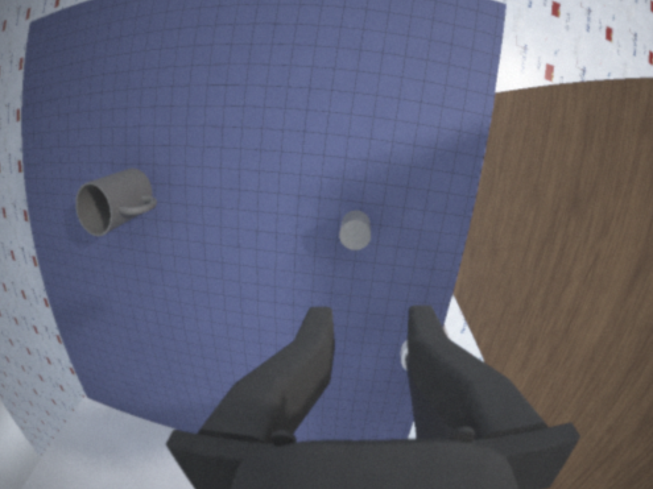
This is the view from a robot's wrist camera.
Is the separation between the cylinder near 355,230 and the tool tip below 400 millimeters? yes
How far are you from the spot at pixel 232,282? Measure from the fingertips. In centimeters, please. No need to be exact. 42 centimeters
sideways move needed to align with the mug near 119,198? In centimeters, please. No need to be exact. left by 33 centimeters
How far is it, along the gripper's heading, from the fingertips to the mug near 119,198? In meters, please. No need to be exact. 0.25 meters
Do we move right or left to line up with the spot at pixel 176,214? left
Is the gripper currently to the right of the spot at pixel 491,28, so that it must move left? no
